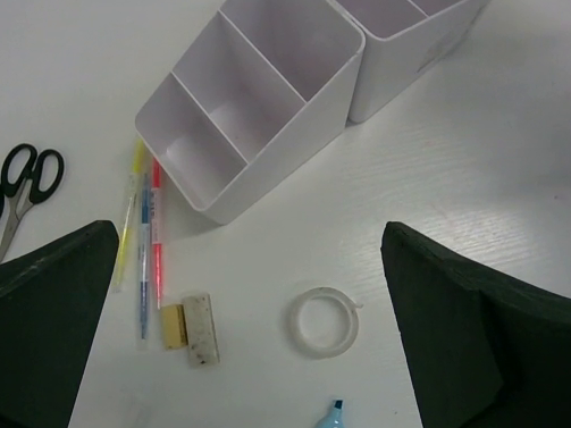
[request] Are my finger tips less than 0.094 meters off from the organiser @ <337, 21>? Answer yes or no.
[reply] no
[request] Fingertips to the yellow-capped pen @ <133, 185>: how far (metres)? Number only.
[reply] 0.261
